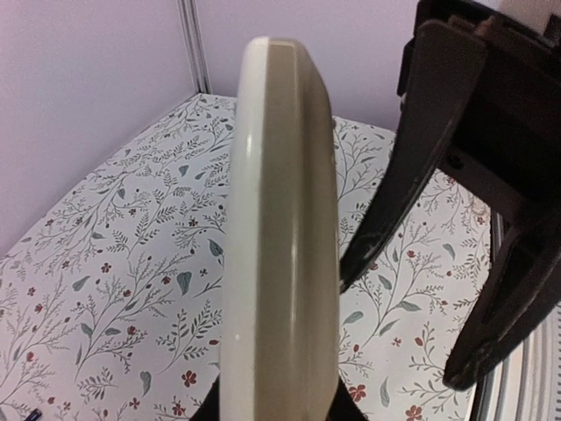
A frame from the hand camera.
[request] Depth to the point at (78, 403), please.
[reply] It's roughly 23.1 centimetres from the lens.
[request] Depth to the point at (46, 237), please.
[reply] It's roughly 40.7 centimetres from the lens.
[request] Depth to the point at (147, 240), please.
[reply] It's roughly 39.5 centimetres from the lens.
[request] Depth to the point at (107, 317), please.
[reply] It's roughly 31.1 centimetres from the lens.
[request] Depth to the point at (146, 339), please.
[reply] It's roughly 29.3 centimetres from the lens.
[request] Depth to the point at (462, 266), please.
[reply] It's roughly 33.4 centimetres from the lens.
